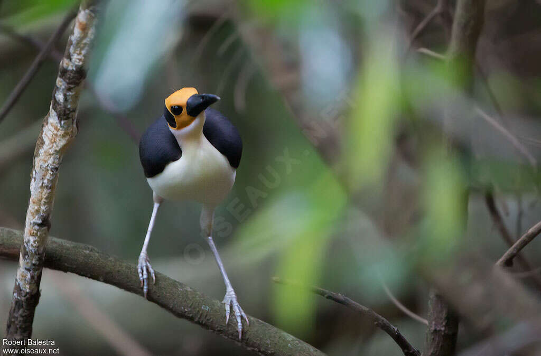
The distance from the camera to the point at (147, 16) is 102.2 centimetres.
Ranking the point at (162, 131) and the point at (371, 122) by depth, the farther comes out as the point at (162, 131).
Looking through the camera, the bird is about 101.4 centimetres away.
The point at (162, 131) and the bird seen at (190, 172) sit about 6.6 centimetres from each other.
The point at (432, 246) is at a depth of 78.5 centimetres.
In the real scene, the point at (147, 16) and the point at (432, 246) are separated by 43.8 centimetres, point to point.
